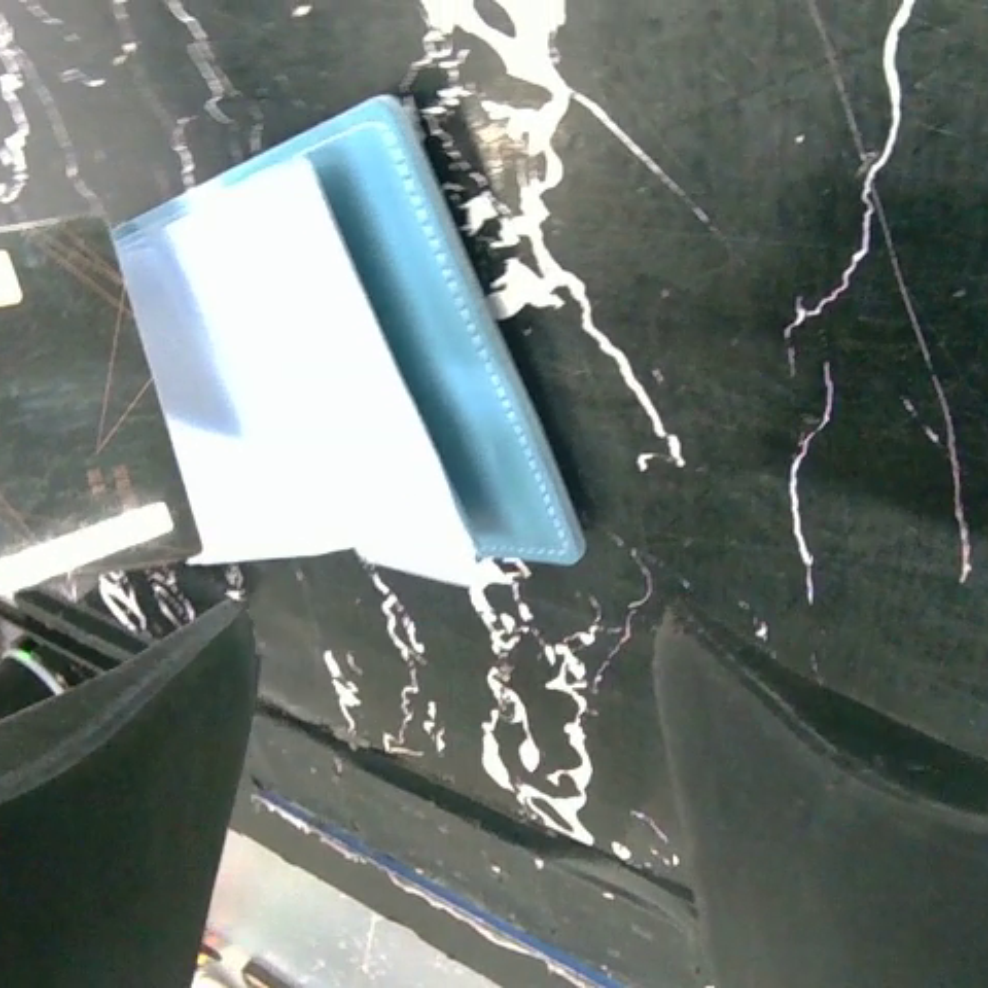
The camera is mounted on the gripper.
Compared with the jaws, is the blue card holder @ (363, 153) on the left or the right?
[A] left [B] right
[A]
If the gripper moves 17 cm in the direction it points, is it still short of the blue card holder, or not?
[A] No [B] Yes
[A]
